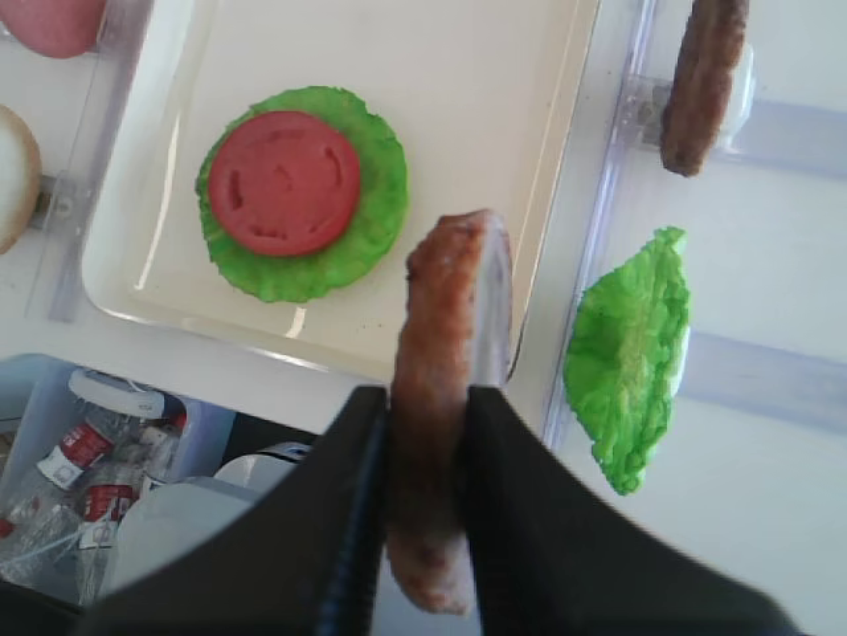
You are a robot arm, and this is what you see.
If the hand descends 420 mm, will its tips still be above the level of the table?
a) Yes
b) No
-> b
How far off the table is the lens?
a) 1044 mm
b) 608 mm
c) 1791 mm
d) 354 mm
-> d
